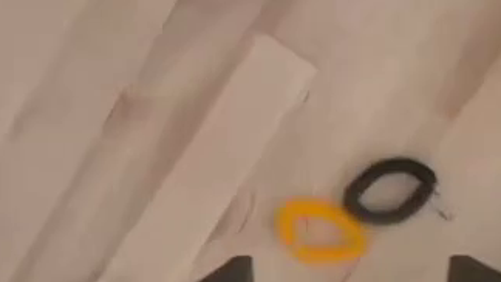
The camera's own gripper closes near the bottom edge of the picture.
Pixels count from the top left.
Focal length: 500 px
Forward distance along the approach axis, fingertips to the orange spring keychain at (319, 230), in centimeters?
Answer: Approximately 20.4 cm.
Is the orange spring keychain at (319, 230) left or right of the gripper, and by how much, in centimeters?
Answer: Left: 0.3 cm.
